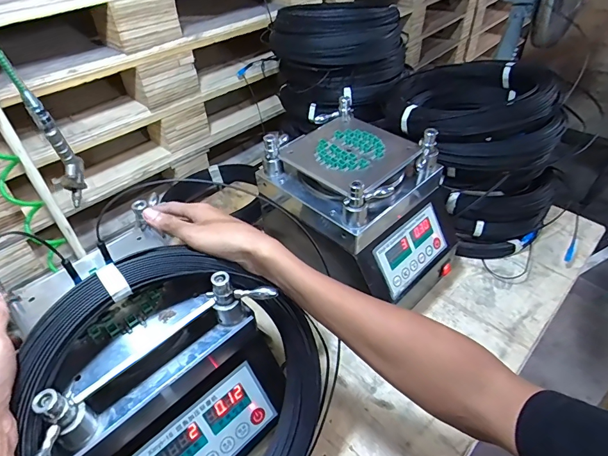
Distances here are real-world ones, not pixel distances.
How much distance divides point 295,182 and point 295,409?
32.9cm

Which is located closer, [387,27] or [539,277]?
[539,277]

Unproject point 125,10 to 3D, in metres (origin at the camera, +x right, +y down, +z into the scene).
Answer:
(-0.348, -0.424, 0.759)

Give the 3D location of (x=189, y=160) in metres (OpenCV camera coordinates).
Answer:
(-0.297, -0.176, 1.014)

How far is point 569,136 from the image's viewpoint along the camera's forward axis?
2.265 m

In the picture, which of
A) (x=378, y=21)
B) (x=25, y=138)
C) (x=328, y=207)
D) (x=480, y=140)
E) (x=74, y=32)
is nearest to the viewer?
(x=328, y=207)

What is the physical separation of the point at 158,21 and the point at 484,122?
2.220ft

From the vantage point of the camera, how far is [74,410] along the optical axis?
34.1 cm

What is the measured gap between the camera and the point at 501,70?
818 millimetres

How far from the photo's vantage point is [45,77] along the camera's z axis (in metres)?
0.708

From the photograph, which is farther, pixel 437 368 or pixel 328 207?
pixel 328 207

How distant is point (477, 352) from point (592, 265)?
1858mm

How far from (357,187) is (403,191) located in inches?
5.11

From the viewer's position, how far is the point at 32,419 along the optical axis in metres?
0.320

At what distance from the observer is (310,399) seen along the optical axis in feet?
1.483

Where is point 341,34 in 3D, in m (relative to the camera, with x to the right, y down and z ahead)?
(0.082, -0.417, 0.842)

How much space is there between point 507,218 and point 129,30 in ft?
2.747

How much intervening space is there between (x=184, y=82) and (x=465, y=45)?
1.360 m

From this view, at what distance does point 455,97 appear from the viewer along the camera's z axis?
34.65 inches

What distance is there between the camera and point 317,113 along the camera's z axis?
35.61 inches

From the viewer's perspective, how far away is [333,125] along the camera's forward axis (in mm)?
678

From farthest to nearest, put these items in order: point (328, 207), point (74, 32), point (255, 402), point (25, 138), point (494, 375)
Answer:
point (74, 32) → point (25, 138) → point (328, 207) → point (255, 402) → point (494, 375)
